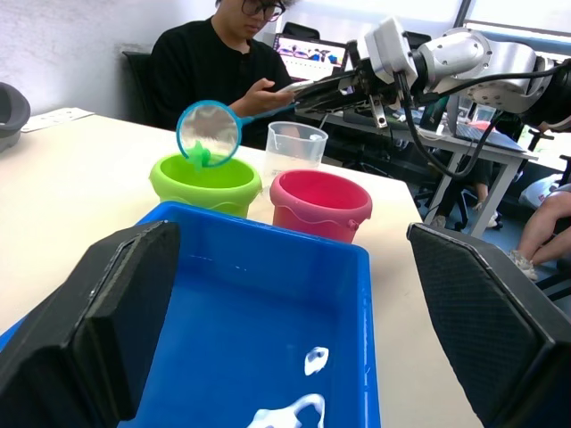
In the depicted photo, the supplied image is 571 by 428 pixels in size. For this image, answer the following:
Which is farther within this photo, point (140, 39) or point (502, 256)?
point (140, 39)

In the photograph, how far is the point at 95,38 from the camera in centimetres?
82.7

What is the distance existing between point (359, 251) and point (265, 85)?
736 millimetres

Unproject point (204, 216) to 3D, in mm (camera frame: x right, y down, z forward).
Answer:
(-71, 3, 319)

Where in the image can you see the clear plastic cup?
(296,145)

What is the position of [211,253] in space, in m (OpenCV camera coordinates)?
(-0.068, 0.039, 0.333)

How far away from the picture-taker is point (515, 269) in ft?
0.22

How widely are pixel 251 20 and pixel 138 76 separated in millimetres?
336

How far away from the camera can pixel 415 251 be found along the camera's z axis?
0.10 metres

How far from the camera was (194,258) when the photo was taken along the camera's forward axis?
33.9 cm

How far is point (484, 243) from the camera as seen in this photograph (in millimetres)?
74

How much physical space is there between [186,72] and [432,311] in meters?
0.99

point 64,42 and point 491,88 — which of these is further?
point 64,42

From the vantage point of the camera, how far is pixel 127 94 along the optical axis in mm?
966

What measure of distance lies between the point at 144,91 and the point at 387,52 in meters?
0.82

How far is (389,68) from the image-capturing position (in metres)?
0.33

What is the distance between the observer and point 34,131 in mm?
644

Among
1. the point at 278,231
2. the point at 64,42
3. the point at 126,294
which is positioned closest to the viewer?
the point at 126,294
